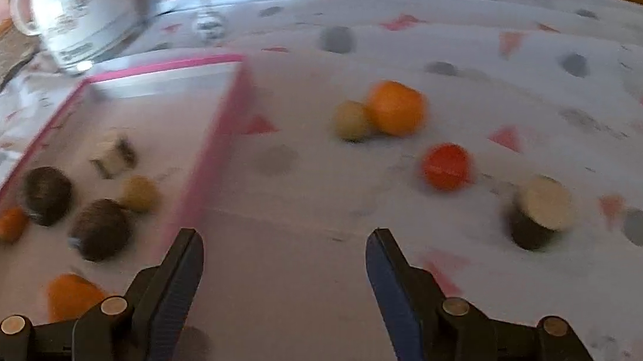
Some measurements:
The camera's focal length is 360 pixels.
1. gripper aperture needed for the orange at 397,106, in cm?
roughly 4.1 centimeters
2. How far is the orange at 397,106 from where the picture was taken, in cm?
roughly 22.2 centimeters
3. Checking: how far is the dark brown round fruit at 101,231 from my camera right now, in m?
roughly 0.187 meters
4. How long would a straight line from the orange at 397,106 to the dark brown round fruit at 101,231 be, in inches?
roughly 7.8 inches
